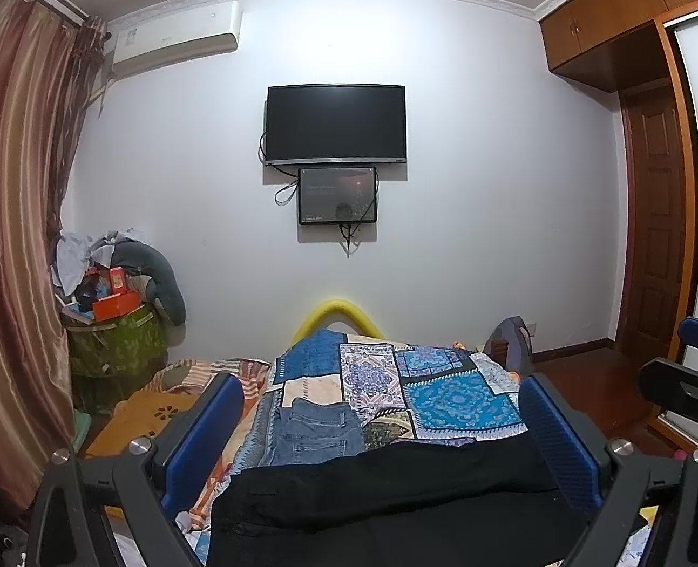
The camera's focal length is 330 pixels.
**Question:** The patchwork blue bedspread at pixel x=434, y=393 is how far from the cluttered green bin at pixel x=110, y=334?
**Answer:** 4.7 feet.

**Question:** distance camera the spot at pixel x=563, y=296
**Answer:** 6.2 feet.

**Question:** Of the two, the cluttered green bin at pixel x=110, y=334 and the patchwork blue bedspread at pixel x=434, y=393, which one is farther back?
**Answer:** The cluttered green bin.

